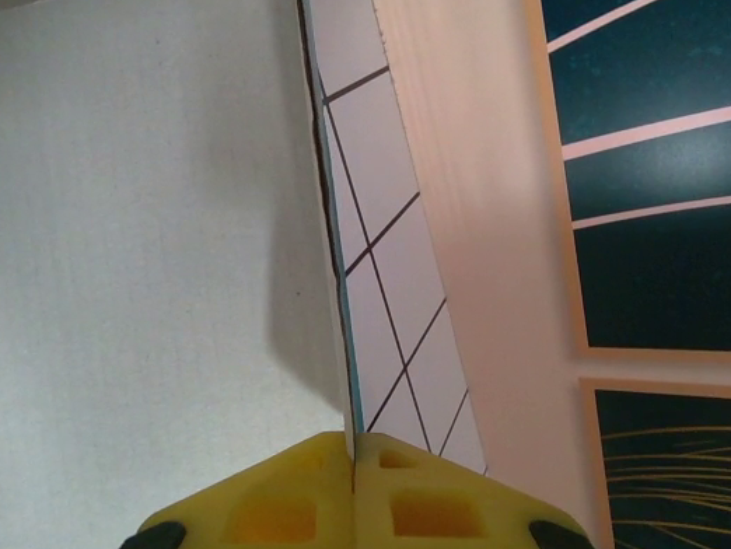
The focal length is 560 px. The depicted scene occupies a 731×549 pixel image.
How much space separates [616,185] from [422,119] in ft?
0.473

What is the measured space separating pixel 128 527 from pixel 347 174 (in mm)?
230

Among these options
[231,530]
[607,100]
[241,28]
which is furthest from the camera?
[607,100]

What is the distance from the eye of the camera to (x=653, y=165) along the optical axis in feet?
1.207

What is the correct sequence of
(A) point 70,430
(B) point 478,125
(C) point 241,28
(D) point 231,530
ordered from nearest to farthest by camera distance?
(D) point 231,530 → (A) point 70,430 → (C) point 241,28 → (B) point 478,125

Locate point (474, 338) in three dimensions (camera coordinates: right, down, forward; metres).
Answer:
(0.095, 0.056, 0.496)

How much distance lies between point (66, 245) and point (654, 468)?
19.46 inches

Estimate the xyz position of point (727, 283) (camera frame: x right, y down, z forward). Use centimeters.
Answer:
(24.7, 0.6, 38.6)

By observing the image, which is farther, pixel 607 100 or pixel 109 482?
pixel 607 100

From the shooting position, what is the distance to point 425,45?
0.387 metres

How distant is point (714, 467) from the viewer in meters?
0.461

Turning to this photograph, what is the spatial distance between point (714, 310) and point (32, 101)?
1.404ft

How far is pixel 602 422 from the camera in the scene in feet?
1.591

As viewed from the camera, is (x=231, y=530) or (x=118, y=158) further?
(x=118, y=158)

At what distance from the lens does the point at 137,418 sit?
208 millimetres

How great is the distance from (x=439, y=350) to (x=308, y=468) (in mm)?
400

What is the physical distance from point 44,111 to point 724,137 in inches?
14.51

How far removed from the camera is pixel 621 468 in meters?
0.501

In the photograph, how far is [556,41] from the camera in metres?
0.354

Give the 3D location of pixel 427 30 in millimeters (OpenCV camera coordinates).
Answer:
(43, -170, 381)

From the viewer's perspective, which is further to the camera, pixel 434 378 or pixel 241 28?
pixel 434 378

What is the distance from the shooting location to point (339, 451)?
8.2 centimetres

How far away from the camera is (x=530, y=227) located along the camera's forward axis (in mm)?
424
